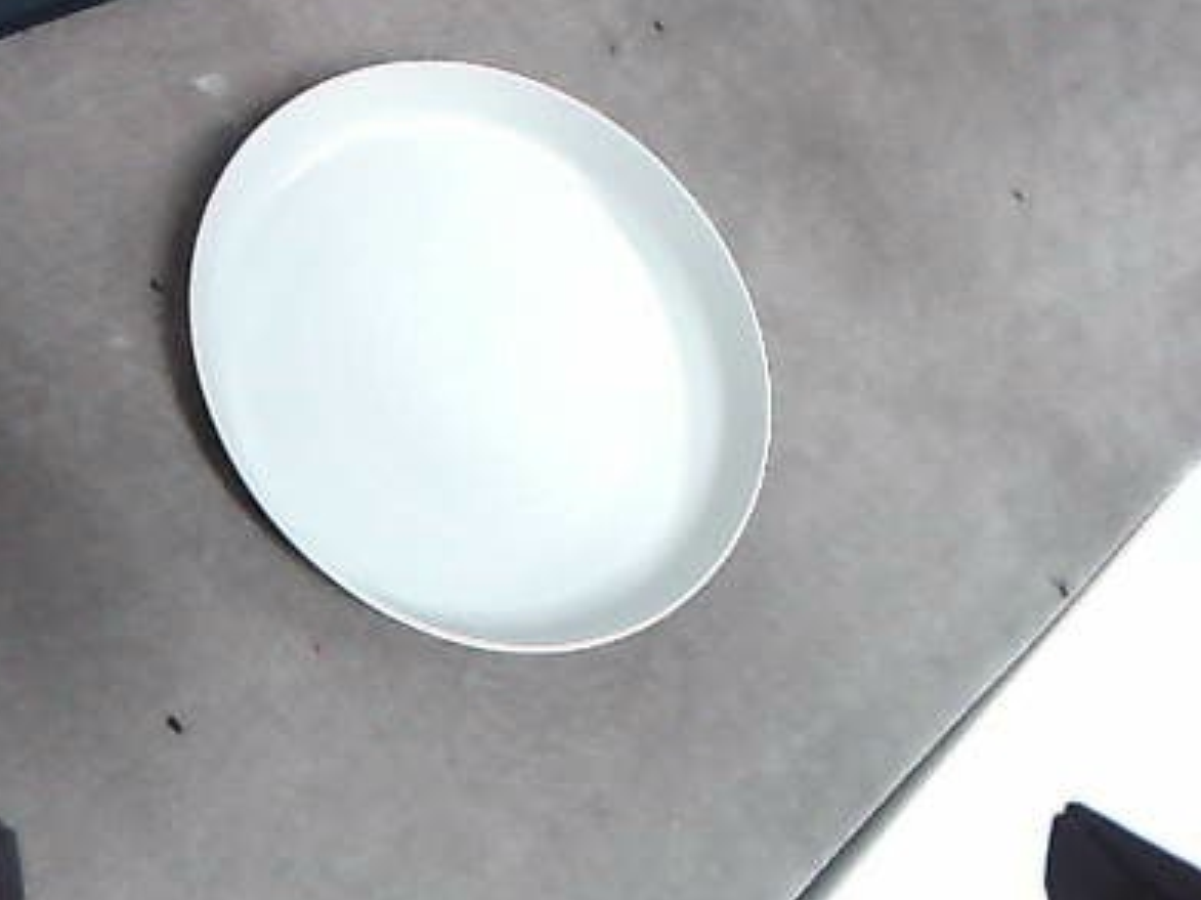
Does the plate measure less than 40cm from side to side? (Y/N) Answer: Y.
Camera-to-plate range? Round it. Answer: Approximately 42cm.
